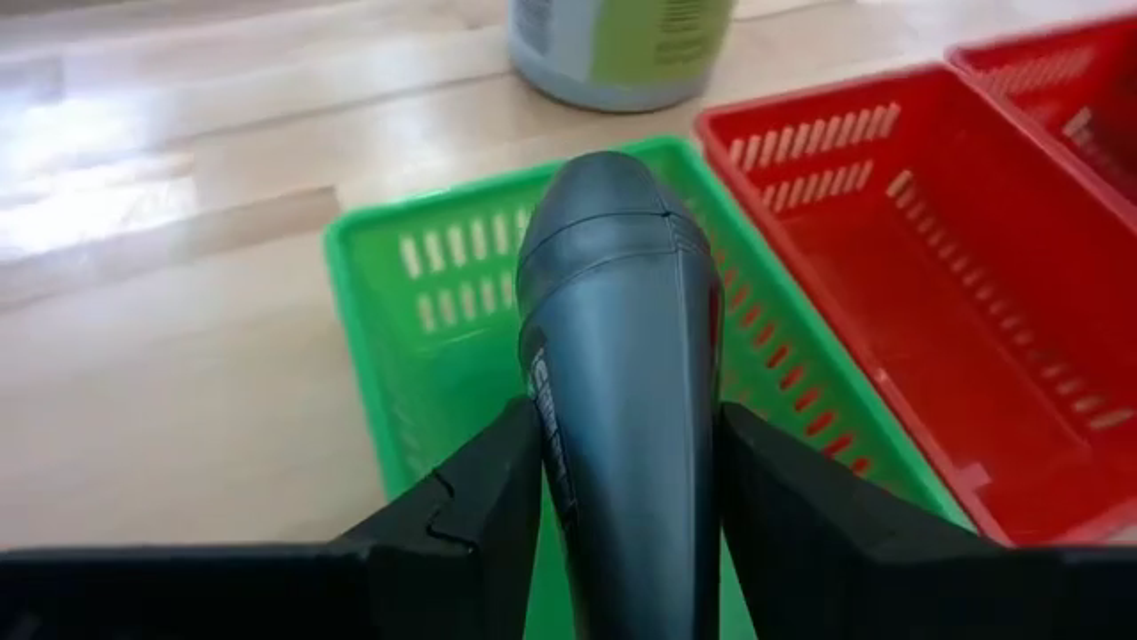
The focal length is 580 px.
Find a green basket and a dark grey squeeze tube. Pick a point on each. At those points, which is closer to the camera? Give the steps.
Green basket: pixel (429, 287), depth ~ 18.1 cm
Dark grey squeeze tube: pixel (613, 320), depth ~ 8.8 cm
Comparison: 8.8 < 18.1
Closer to the camera: dark grey squeeze tube
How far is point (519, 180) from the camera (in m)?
0.167
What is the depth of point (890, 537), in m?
0.060
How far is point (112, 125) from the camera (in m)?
0.248
